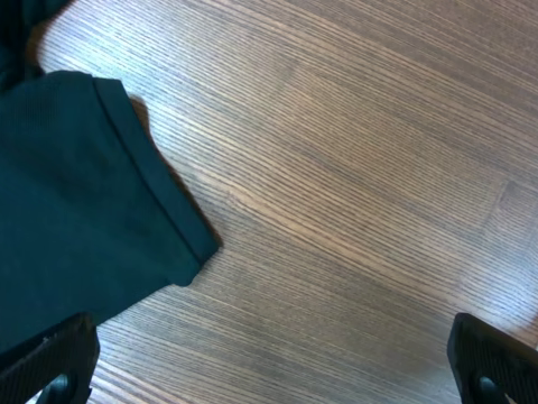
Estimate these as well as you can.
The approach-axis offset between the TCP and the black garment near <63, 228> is 111 millimeters.
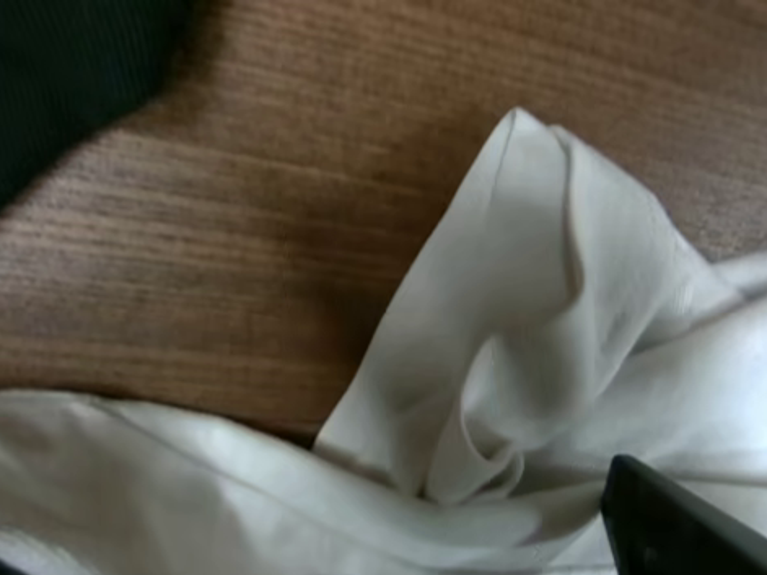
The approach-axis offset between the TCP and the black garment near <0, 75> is 9 millimeters.
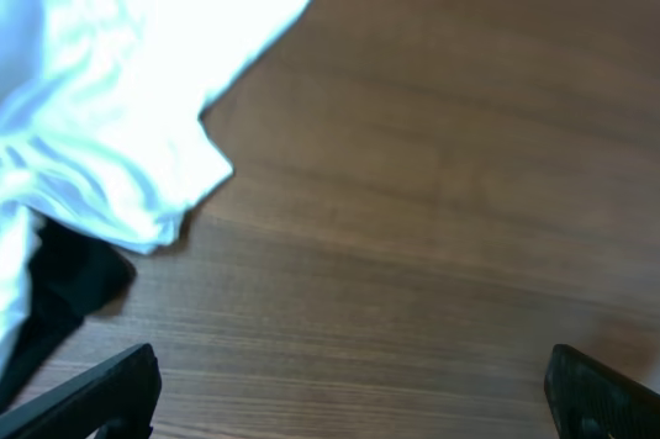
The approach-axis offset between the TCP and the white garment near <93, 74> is 216 millimeters.
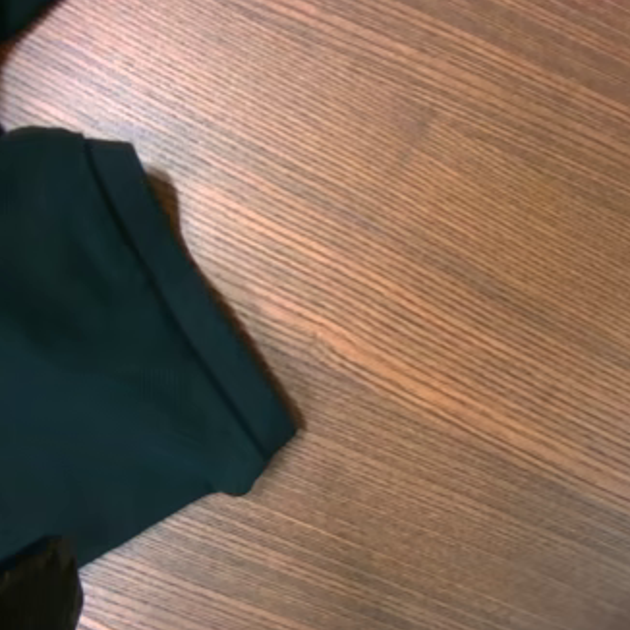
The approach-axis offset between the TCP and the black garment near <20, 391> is 113 millimeters.
